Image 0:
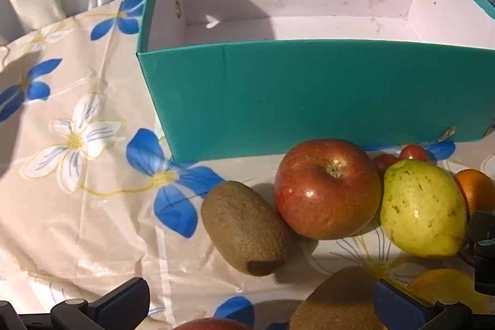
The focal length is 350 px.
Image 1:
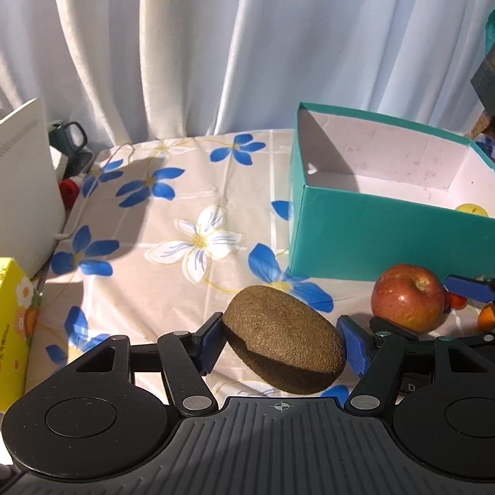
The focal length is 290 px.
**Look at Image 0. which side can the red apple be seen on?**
right

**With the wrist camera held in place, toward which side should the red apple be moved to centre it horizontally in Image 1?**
left

